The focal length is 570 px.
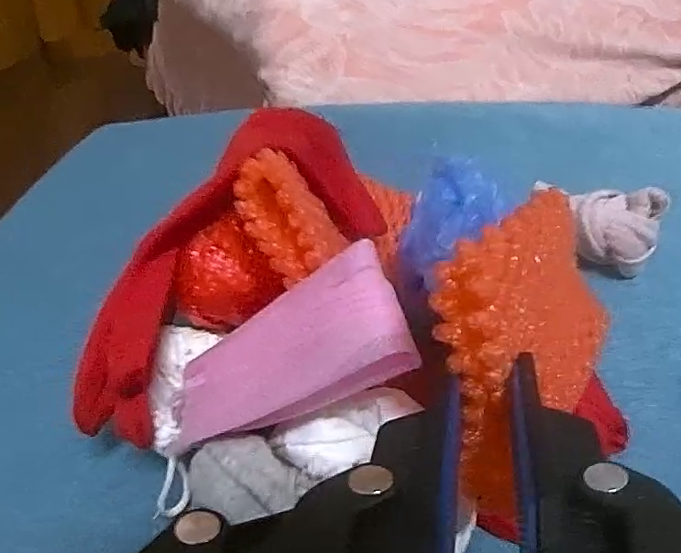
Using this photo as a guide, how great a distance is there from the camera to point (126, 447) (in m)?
0.222

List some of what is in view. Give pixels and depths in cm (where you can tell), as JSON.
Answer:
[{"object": "pink cover", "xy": [512, 5], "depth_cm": 59.1}, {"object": "orange foam net", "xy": [517, 317]}, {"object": "blue table", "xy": [27, 317], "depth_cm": 29.6}, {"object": "pink strip", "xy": [302, 353], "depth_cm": 15.1}, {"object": "blue bag", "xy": [453, 207], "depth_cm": 17.8}]

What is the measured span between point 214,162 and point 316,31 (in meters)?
0.233

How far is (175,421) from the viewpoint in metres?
0.173

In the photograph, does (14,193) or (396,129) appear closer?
(396,129)

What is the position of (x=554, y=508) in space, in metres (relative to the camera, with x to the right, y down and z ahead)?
(0.028, 0.034, 0.071)

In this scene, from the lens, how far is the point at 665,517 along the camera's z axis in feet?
0.197

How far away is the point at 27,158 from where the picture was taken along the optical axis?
1780 millimetres

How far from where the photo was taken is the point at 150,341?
0.170m

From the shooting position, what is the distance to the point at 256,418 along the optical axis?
154mm

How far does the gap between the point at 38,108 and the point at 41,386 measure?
2.404 metres

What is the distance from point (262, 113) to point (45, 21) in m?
3.149

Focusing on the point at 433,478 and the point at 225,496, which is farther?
the point at 225,496

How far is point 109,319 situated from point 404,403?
0.104 meters

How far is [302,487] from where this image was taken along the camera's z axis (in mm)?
153

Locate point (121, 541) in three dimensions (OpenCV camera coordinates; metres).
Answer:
(-0.090, 0.101, 0.188)

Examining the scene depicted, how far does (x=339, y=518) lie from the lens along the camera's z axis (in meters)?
0.074

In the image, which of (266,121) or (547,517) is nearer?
(547,517)
